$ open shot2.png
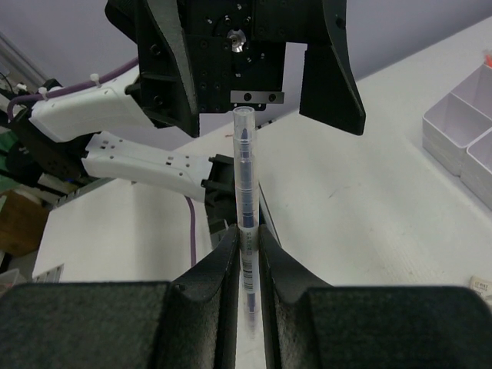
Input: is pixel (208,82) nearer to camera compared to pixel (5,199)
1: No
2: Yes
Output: 2
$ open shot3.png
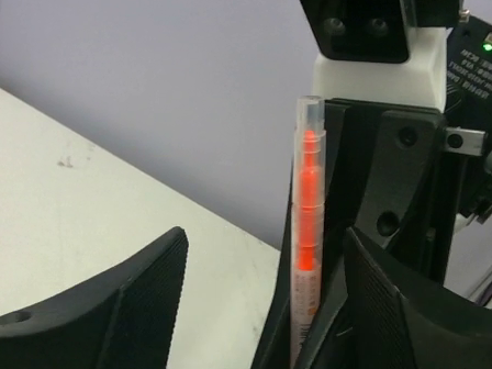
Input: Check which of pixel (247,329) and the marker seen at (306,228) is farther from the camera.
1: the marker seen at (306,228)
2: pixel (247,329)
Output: 2
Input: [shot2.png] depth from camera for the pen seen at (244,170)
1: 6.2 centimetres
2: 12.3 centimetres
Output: 2
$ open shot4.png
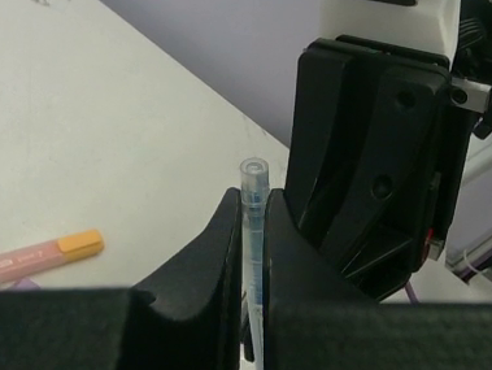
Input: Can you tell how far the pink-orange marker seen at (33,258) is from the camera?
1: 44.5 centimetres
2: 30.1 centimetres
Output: 1
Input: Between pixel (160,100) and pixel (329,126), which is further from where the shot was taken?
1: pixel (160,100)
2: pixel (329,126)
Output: 1
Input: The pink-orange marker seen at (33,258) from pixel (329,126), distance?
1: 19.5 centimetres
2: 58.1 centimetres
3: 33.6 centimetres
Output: 3
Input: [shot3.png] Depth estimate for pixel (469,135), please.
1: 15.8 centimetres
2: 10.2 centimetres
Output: 1
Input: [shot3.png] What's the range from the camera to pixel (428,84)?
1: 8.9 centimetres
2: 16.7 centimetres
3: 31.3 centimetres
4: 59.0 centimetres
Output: 2
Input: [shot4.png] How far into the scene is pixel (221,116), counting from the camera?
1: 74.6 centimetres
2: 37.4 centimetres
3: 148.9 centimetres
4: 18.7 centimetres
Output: 1
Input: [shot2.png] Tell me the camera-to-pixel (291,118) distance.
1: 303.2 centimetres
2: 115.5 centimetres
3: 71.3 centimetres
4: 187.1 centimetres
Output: 3
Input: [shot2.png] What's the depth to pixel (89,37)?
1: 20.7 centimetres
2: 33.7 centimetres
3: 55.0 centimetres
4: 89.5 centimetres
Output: 3
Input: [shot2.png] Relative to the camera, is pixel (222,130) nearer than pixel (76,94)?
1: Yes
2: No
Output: 2
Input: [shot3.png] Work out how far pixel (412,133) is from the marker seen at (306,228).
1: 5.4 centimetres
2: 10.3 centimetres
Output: 1
